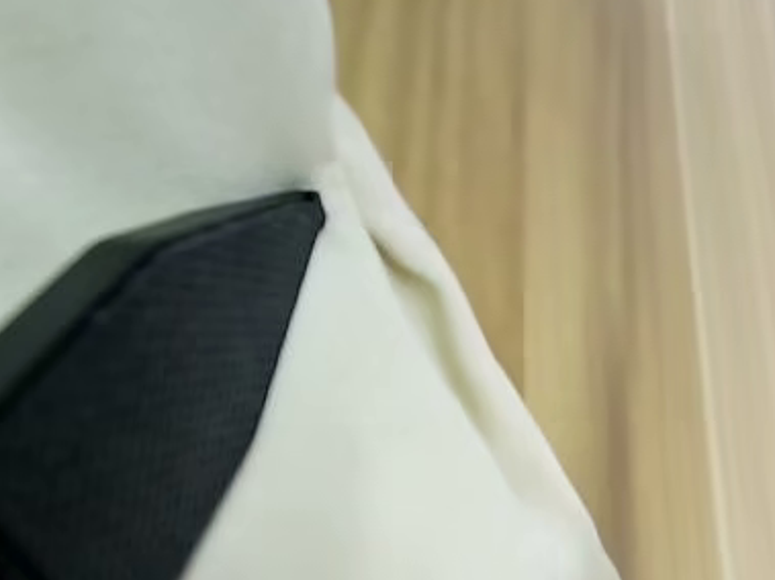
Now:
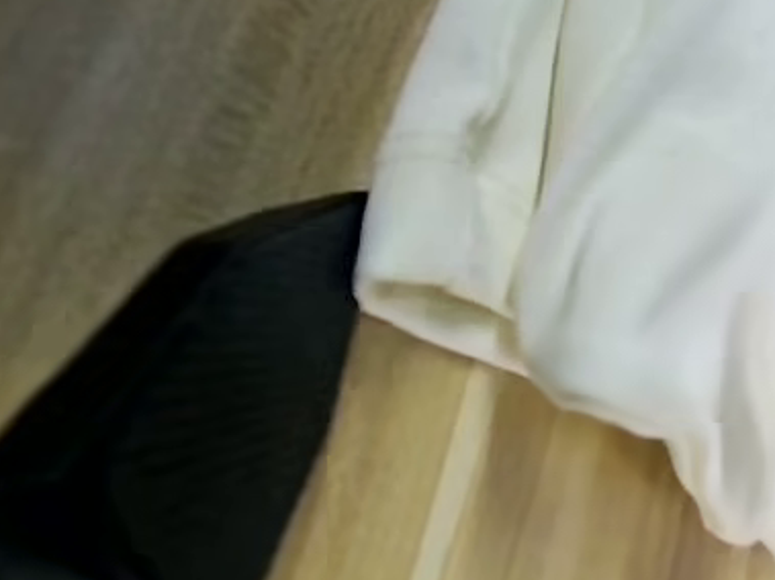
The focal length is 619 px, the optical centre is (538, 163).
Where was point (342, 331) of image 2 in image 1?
on the gripper
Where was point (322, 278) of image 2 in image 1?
on the gripper
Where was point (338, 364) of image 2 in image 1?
on the gripper
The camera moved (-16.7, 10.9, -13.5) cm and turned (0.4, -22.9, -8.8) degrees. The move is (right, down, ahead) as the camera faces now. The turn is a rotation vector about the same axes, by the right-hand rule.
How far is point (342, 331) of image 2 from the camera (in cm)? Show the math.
In image 1: it moves with the camera, so can't triangulate
Estimated depth ≈ 8.5 cm
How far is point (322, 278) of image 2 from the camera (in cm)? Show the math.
In image 1: it moves with the camera, so can't triangulate
Estimated depth ≈ 8.1 cm
